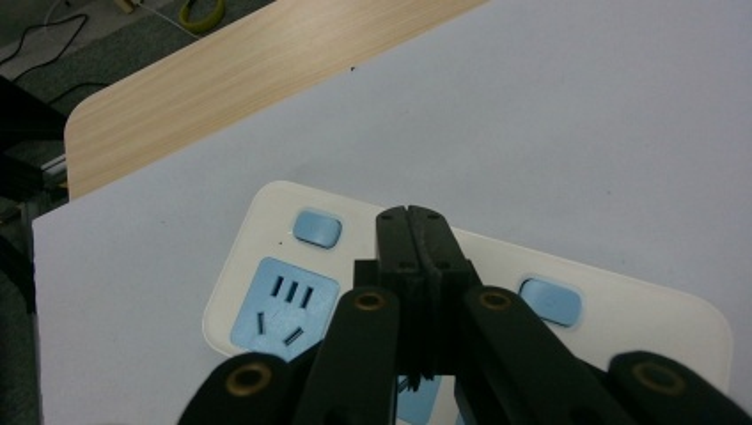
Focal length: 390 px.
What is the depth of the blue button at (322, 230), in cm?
15.4
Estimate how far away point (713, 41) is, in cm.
17.1
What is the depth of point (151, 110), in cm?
25.2
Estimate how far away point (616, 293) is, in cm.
11.9
